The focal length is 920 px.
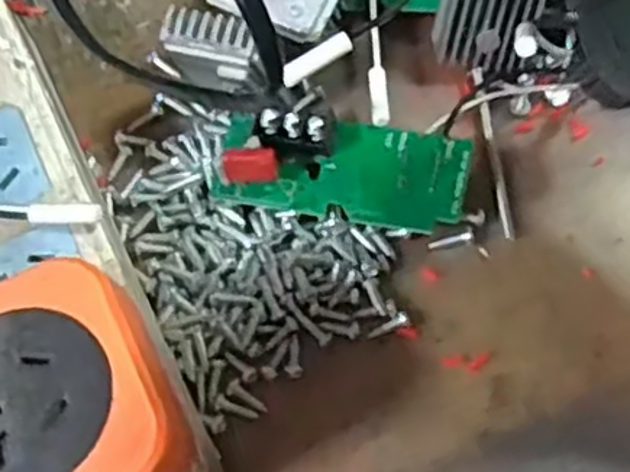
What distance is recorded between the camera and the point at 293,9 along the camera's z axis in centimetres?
29.4

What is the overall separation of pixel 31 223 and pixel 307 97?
101 mm

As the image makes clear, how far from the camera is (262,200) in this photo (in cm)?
29.0

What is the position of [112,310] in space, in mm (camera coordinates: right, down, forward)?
(-47, 17, 217)

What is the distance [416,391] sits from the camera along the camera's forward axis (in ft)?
0.896

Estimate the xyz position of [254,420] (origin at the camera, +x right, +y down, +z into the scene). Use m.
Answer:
(-0.017, 0.055, 0.273)

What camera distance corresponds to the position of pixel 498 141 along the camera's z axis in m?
0.302

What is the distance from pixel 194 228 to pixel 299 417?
0.224 feet

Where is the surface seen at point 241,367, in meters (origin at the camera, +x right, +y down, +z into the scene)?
(-0.021, 0.039, 0.276)

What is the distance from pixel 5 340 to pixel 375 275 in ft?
0.368

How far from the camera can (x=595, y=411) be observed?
26.8cm

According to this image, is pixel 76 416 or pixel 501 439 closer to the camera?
pixel 76 416

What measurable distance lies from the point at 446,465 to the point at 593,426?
1.77 inches

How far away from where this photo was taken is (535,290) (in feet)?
0.936

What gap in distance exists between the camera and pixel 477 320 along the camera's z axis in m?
0.281

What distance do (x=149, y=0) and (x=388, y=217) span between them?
0.413ft

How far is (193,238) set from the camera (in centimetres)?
29.1

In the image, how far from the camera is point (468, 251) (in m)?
0.289

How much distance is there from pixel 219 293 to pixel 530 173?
0.110m
